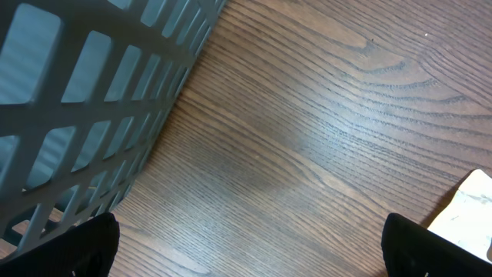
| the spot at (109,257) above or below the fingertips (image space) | below |
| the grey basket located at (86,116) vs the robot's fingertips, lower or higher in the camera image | higher |
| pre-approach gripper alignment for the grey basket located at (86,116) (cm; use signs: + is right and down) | [-6, -4] |
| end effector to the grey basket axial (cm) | 2 |
